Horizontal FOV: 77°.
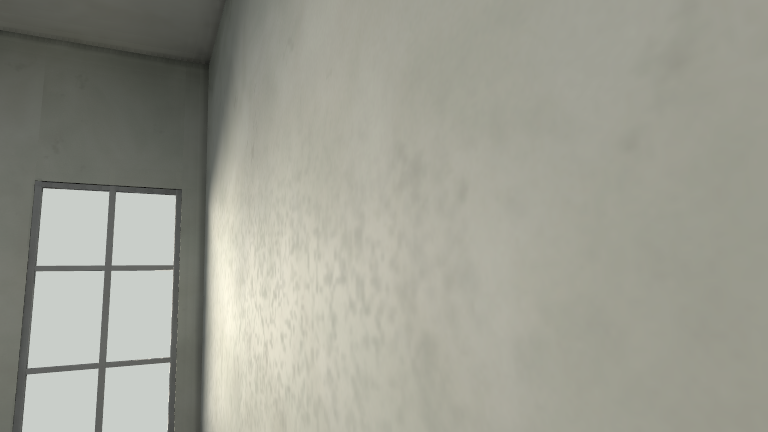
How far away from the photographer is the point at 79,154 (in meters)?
2.586

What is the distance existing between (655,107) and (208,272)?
2525 millimetres

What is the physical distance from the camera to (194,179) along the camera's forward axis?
9.262ft

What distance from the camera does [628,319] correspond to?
0.327 metres

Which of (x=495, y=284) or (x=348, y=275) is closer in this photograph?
(x=495, y=284)

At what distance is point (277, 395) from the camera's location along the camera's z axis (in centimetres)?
116.0

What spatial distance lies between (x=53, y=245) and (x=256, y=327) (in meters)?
1.741

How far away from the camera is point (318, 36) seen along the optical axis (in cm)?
98.3

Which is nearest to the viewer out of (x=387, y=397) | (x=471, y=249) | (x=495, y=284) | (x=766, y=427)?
(x=766, y=427)

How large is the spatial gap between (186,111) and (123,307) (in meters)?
1.173

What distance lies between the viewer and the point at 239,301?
66.13 inches

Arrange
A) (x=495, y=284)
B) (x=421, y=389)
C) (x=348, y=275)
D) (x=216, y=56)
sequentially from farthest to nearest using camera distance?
1. (x=216, y=56)
2. (x=348, y=275)
3. (x=421, y=389)
4. (x=495, y=284)

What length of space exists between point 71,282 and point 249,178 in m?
1.557

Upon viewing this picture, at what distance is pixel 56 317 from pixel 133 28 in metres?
1.557

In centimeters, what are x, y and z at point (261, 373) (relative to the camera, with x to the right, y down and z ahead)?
(-33.7, 43.3, 132.5)

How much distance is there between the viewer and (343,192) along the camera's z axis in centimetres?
82.0

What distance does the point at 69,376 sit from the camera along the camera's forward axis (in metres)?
2.430

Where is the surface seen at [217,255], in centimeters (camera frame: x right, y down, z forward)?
(-78.0, 18.5, 225.5)

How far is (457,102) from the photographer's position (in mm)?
523

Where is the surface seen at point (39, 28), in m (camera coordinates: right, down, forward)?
(-1.812, -0.986, 2.533)

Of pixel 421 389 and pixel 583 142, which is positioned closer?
pixel 583 142

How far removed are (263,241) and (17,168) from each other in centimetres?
189.5

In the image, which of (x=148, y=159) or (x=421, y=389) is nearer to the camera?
(x=421, y=389)
